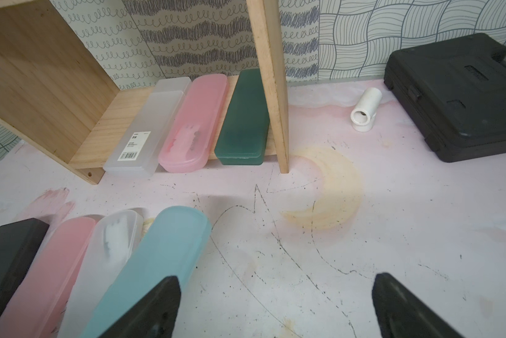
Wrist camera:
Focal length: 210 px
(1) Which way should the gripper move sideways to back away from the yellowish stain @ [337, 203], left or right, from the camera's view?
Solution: left
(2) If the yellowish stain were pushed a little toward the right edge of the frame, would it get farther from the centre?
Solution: yes
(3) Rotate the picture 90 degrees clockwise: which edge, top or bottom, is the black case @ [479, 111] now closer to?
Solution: bottom
